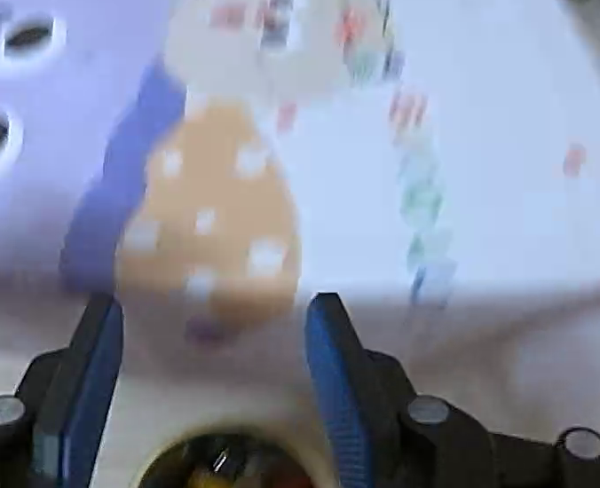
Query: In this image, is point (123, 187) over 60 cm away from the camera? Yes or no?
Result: no
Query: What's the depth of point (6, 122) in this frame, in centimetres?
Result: 29 cm
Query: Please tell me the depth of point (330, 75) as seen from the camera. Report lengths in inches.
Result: 12 in
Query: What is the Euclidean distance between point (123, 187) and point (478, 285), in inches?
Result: 7 in
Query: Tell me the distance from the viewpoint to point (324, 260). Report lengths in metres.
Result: 0.25 m
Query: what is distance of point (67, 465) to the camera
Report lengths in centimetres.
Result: 7 cm
